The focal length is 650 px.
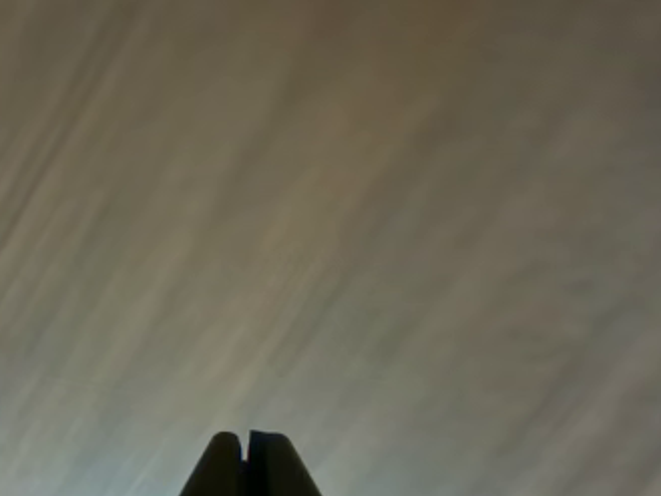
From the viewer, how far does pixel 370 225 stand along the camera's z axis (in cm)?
22.8

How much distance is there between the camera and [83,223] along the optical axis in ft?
0.884

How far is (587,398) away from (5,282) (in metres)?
0.238

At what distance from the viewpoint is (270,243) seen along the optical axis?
0.240 metres

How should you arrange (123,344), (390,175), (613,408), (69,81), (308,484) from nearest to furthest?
(308,484)
(613,408)
(390,175)
(123,344)
(69,81)

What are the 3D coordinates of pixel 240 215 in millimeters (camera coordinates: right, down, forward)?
(-35, -12, 245)

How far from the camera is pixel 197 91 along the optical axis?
0.256m

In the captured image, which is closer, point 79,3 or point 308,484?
point 308,484

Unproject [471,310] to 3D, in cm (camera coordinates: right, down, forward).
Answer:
(4.4, 2.0, 21.5)

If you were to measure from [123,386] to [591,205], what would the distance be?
0.598 feet

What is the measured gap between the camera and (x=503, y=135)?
21.6 centimetres

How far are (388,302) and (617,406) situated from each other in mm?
73

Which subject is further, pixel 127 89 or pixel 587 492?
pixel 127 89

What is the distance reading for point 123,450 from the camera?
0.254m

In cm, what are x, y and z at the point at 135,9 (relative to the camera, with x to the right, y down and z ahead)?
(-8.4, -10.3, 27.0)

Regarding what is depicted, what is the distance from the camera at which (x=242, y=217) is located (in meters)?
0.244

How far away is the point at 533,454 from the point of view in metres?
0.206

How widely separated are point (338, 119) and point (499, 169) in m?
0.058

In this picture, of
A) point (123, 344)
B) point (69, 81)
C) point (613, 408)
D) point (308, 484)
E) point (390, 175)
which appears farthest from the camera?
point (69, 81)

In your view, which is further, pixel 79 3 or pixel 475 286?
pixel 79 3

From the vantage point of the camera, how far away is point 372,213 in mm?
228

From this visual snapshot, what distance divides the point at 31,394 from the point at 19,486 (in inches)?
1.57

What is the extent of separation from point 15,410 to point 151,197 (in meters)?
0.114
